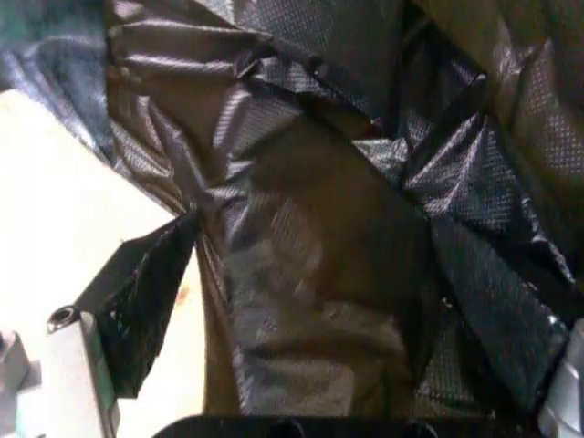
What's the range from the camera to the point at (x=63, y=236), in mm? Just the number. 390
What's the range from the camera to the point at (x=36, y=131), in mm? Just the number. 427
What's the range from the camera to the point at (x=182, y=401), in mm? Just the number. 335
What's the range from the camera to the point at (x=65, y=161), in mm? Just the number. 417
